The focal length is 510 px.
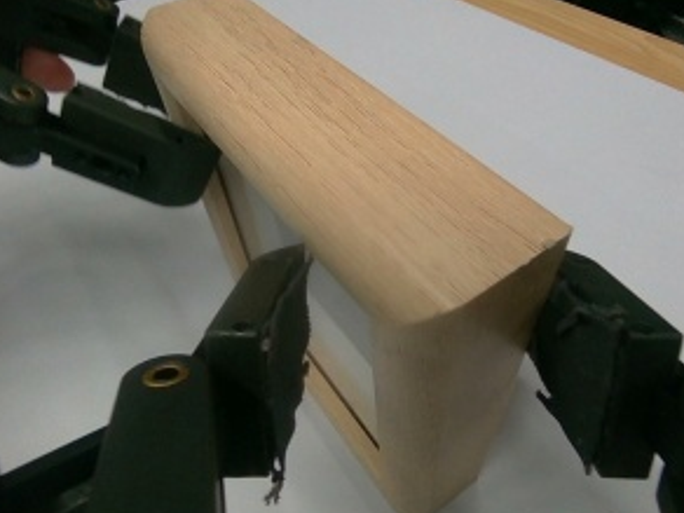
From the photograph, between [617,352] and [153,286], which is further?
[153,286]

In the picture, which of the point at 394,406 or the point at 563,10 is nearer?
the point at 394,406

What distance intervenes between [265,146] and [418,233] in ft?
0.108

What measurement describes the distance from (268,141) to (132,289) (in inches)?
6.62

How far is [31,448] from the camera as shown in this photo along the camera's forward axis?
0.613 feet

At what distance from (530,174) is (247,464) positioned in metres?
0.231

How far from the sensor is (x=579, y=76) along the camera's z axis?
1.044 feet

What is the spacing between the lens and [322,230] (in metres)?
0.077

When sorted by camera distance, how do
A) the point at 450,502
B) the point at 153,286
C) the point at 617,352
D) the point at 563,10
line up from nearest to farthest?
the point at 617,352
the point at 450,502
the point at 153,286
the point at 563,10

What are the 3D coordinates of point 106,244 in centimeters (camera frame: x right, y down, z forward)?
(-11.3, -0.6, 25.1)

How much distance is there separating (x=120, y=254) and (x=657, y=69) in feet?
1.227

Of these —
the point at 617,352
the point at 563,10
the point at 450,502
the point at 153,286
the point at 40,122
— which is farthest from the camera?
the point at 563,10

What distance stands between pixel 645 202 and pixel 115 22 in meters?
0.238

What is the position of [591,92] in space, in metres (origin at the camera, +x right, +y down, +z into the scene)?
(0.153, -0.101, 0.306)

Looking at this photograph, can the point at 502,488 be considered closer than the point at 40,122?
No

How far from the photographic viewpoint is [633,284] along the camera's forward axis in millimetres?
211

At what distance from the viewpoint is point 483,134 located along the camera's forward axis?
28.6cm

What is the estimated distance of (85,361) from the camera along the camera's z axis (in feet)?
0.685

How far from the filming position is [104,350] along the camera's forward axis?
0.695 ft

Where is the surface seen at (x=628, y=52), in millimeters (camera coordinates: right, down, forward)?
(215, -153, 372)

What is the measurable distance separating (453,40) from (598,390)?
1.108ft

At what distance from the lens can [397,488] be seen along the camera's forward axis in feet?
0.454

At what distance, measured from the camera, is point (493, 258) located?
68mm
